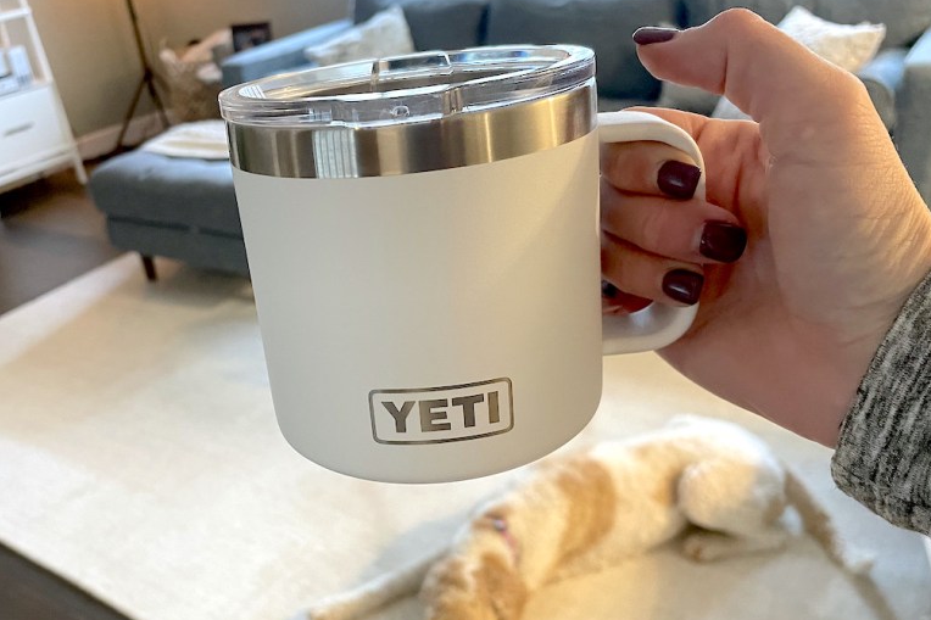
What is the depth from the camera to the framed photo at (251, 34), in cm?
420.3
